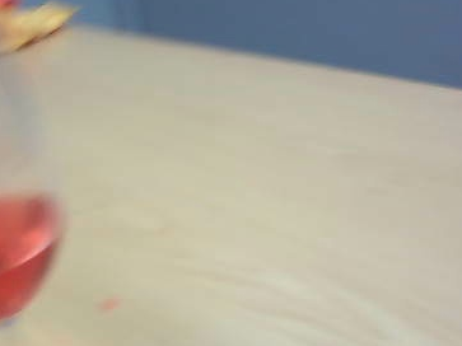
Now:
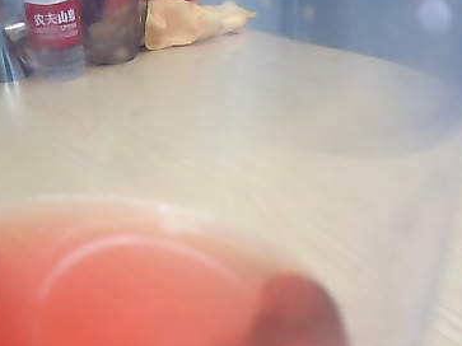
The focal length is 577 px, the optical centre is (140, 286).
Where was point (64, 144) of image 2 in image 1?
out of view
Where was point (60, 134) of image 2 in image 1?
out of view
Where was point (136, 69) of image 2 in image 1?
out of view
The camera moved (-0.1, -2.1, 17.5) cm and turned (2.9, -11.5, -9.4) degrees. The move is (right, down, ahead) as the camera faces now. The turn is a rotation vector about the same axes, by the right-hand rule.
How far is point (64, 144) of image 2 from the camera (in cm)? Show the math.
Match in image 1: out of view, so can't triangulate
Depth ≈ 54.6 cm
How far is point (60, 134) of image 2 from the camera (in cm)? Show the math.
Match in image 1: out of view, so can't triangulate
Depth ≈ 57.4 cm
